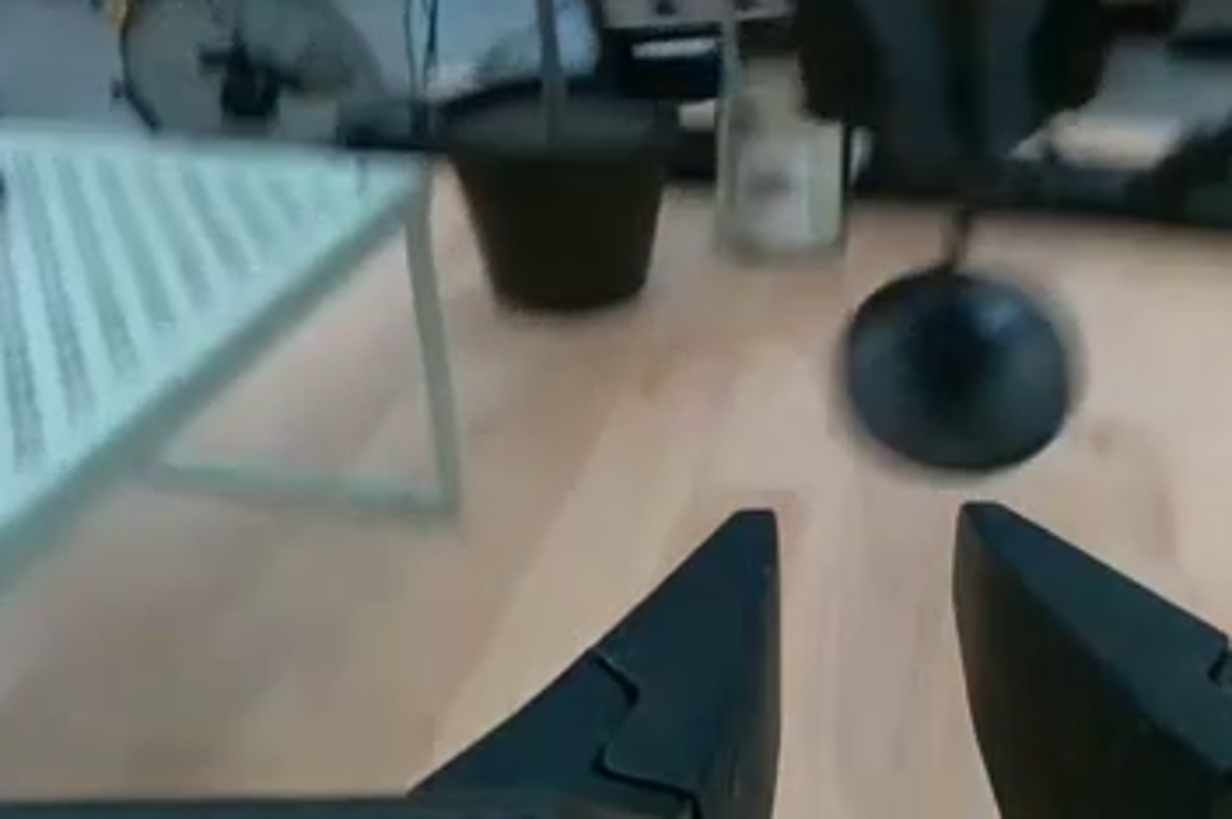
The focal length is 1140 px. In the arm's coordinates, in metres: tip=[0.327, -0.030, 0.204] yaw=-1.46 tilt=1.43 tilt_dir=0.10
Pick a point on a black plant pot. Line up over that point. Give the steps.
Black plant pot: at (558, 183)
Spot straight below the gripper: below the image
Gap right in the image ≈ -0.092 m
Gap up in the image ≈ 0.400 m
Image right, in the arm's axes = (cos(yaw), sin(yaw)) = (cos(-1.46), sin(-1.46)) = (0.111, -0.994)
Image up, in the arm's axes = (-sin(yaw), cos(yaw)) = (0.994, 0.111)
Move = gap right × image right + gap up × image up = -0.092 × (0.111, -0.994) + 0.400 × (0.994, 0.111) = (0.387, 0.136) m
Target = tip + move = (0.327, -0.030) + (0.387, 0.136) = (0.714, 0.106) m
Distance to move = √(0.387² + 0.136²) = 0.410 m
Lined up already (within 0.02 m)? 0.410 ≥ 0.02, so no
